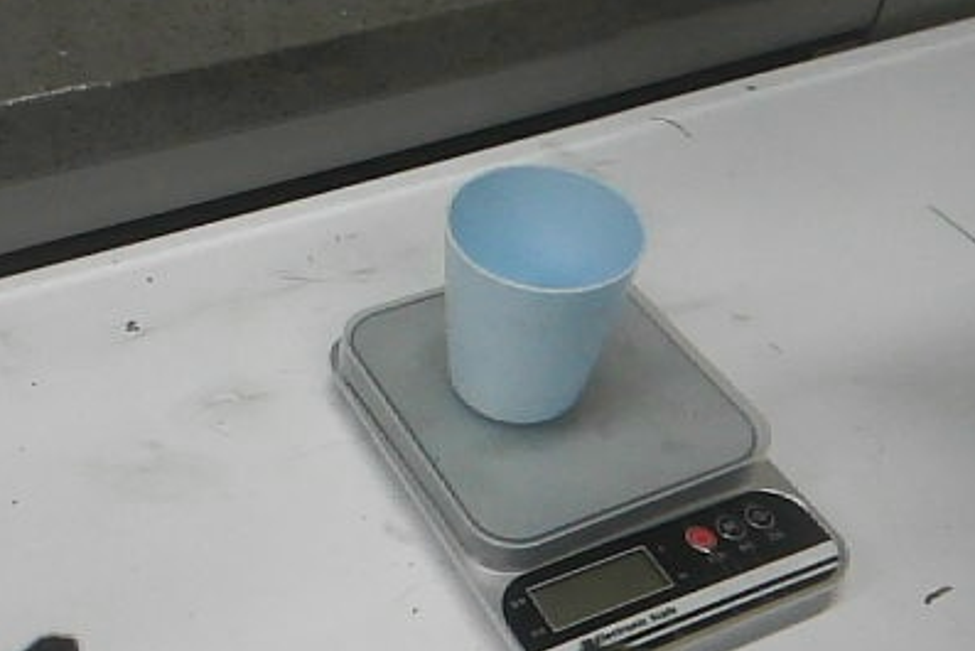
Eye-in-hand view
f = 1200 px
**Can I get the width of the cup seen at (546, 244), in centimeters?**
Looks like 6.7 centimeters.

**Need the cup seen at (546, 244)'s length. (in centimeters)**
Somewhere around 9.9 centimeters.

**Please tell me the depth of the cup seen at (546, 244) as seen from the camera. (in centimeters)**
It's 48.0 centimeters away.

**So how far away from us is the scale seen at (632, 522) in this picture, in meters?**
Roughly 0.474 meters from the viewpoint.

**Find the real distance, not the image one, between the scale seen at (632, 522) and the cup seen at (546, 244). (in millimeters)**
Approximately 115 millimeters.

